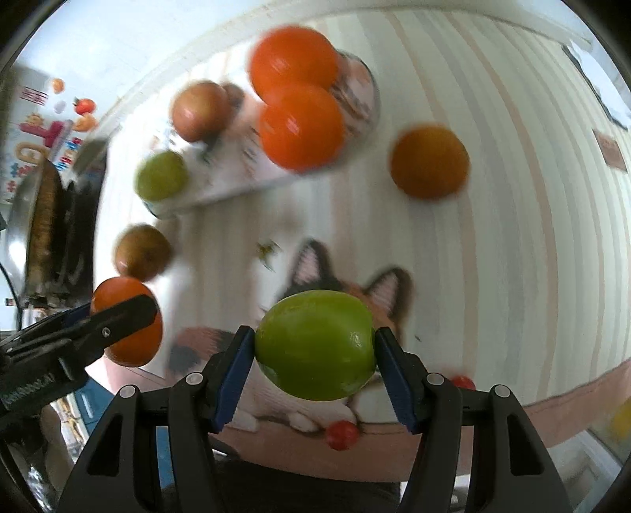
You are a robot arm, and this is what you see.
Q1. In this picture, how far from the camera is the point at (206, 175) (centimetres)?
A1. 21.5 cm.

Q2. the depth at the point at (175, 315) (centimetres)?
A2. 23.1 cm.

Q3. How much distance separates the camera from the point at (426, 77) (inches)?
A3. 6.3 in.

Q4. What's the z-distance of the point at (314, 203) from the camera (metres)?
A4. 0.188 m.

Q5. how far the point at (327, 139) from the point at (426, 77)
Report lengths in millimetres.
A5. 147 mm.

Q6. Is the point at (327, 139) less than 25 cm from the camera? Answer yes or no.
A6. Yes.

